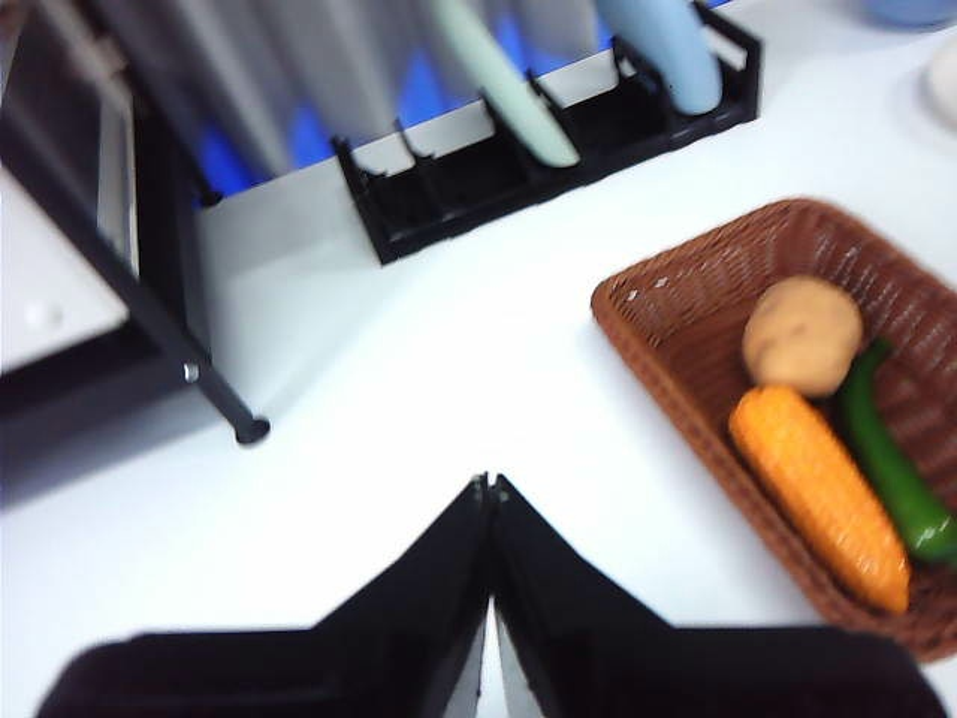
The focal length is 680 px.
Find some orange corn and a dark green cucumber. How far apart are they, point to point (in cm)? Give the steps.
Orange corn: at (818, 495), depth ≈ 36.1 cm
Dark green cucumber: at (893, 468), depth ≈ 38.3 cm
Difference in the image plane ≈ 5.3 cm
Depth difference = 38.3 − 36.1 = 2.2 cm
Distance = √(difference in the image plane² + depth difference²) = √(5.3² + 2.2²) = 5.7 cm
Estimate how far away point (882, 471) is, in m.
0.384
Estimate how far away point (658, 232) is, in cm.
60.2
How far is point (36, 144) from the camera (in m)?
0.352
